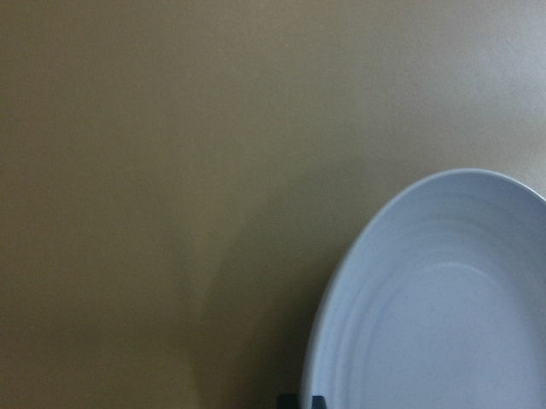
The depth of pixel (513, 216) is 22 centimetres.
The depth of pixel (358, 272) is 18 centimetres.
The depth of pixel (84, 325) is 16 centimetres.
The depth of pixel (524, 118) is 29 centimetres.
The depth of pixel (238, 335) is 18 centimetres.
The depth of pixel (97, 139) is 18 centimetres.
